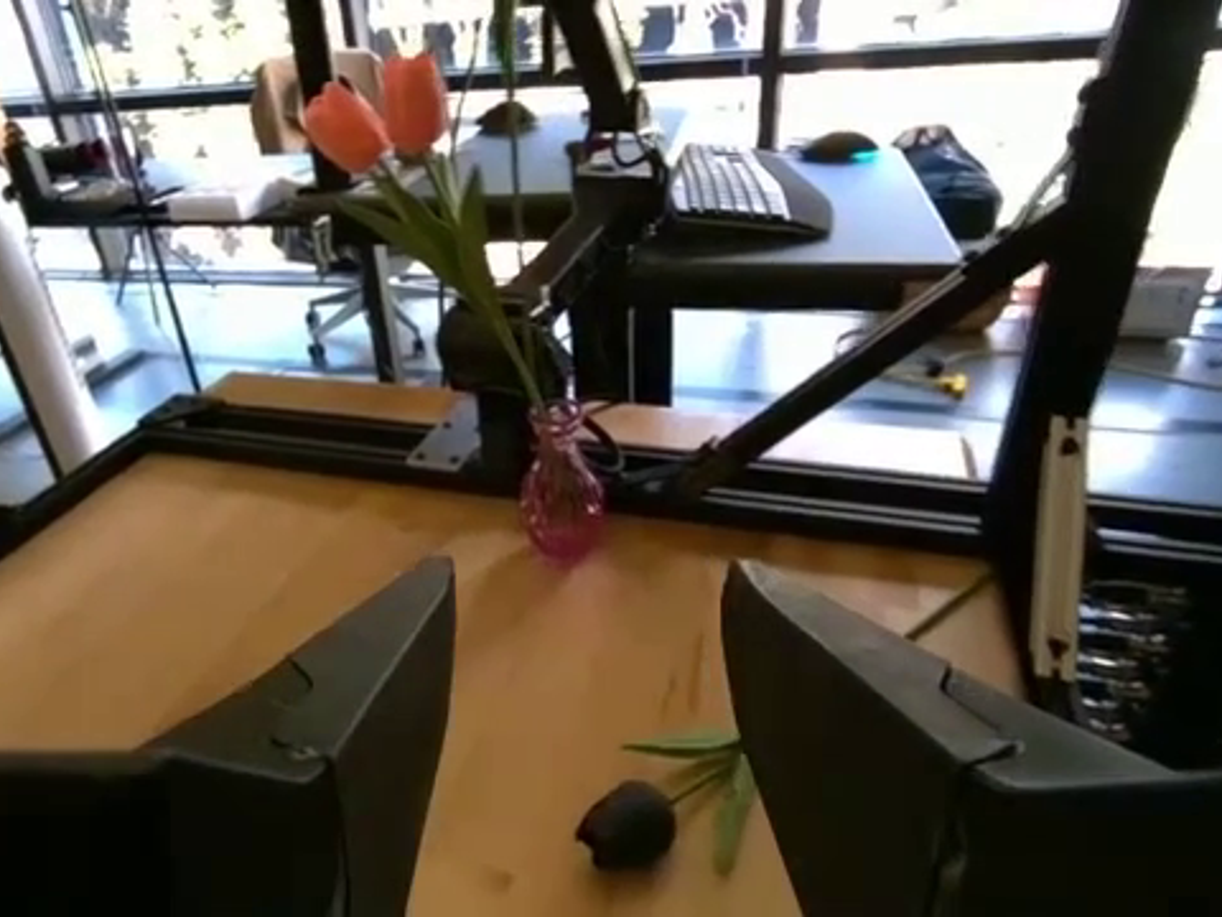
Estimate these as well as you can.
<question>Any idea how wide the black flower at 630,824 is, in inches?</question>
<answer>About 1.7 in</answer>
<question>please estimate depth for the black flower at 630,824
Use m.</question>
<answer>About 0.378 m</answer>
